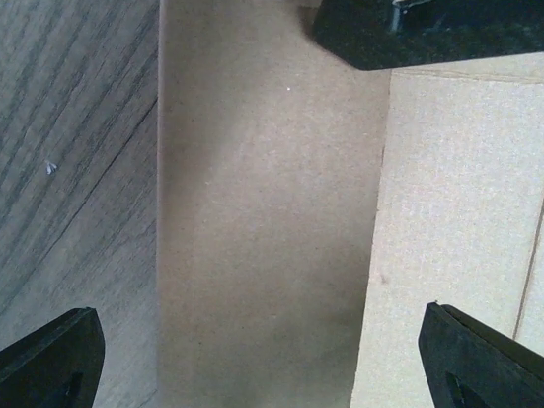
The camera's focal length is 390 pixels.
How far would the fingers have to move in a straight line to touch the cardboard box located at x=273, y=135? ~4.8 cm.
